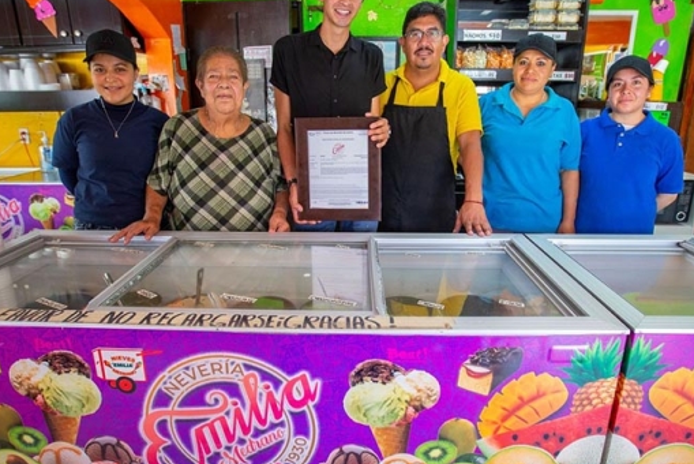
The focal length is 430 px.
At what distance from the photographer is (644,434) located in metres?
0.93

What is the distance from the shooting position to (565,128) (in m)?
1.87

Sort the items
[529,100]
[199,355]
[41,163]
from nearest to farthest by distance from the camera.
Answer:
[199,355] < [529,100] < [41,163]

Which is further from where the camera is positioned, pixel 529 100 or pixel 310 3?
pixel 310 3

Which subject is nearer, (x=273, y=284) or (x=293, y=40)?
(x=273, y=284)

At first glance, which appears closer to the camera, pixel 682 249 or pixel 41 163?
pixel 682 249

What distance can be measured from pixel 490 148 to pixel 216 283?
1365 millimetres

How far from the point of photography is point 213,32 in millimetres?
4588

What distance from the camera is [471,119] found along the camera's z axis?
184cm

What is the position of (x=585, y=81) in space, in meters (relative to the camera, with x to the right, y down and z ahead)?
(2.65, -1.68, 4.62)

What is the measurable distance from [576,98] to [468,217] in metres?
3.50

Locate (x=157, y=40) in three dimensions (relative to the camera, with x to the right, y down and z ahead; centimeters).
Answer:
(-193, -196, 429)

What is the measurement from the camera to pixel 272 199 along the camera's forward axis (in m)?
1.70

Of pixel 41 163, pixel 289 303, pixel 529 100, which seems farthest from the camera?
pixel 41 163

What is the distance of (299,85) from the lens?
6.12 feet

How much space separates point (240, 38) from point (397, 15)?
1.73 meters

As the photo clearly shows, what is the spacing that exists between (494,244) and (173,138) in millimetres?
1249

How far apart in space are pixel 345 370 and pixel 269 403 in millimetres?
184

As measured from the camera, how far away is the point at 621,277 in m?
1.18

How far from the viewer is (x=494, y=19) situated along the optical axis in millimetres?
4274

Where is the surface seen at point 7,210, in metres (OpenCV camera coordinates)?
(-3.05, -0.20, 3.89)

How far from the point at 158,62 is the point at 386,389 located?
14.7 feet

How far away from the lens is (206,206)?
64.1 inches
